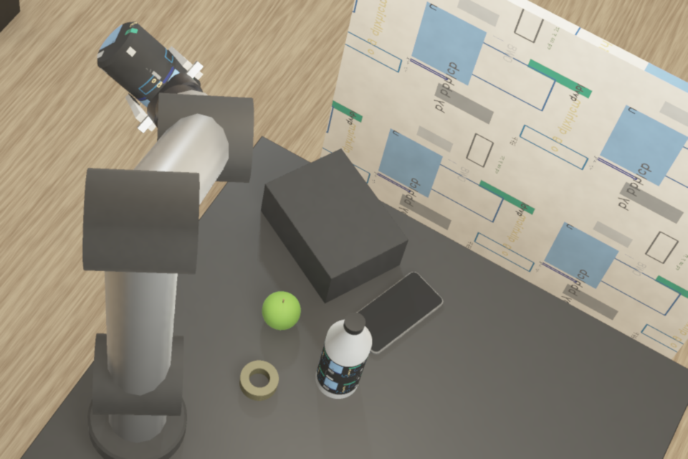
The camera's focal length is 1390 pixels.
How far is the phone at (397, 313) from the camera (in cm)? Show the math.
Real size ≈ 7.3 cm
Endpoints: (382, 293), (409, 329)
Size in pixels = √((409 − 382)² + (329 − 293)²) = 45 px
Depth = focal length × real size / size in pixels = 1390 × 7.3 / 45 = 225.5 cm
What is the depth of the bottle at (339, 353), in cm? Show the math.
Real size ≈ 6.4 cm
Endpoints: (323, 348), (365, 362)
Size in pixels = √((365 − 323)² + (362 − 348)²) = 44 px
Depth = focal length × real size / size in pixels = 1390 × 6.4 / 44 = 202.2 cm
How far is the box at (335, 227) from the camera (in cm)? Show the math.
Real size ≈ 21.2 cm
Endpoints: (296, 169), (371, 279)
Size in pixels = √((371 − 296)² + (279 − 169)²) = 133 px
Depth = focal length × real size / size in pixels = 1390 × 21.2 / 133 = 221.6 cm
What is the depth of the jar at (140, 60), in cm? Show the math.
Real size ≈ 8.2 cm
Endpoints: (120, 84), (158, 41)
Size in pixels = √((158 − 120)² + (84 − 41)²) = 57 px
Depth = focal length × real size / size in pixels = 1390 × 8.2 / 57 = 200.0 cm
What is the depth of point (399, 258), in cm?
221.9
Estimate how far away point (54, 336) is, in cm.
293.1
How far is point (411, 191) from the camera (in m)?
2.86
